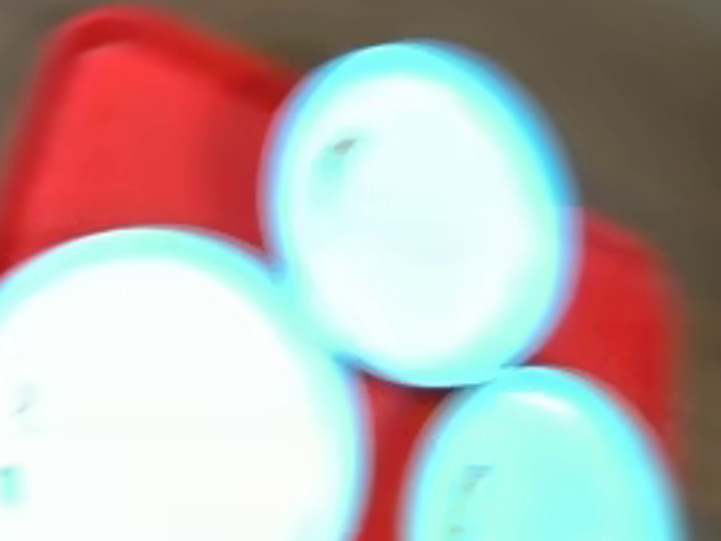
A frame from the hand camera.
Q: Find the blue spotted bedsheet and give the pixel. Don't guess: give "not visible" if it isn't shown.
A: not visible
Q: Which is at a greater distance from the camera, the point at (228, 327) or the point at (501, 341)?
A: That would be the point at (501, 341).
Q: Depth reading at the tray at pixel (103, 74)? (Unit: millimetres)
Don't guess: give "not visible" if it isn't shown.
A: Somewhere near 448 millimeters.
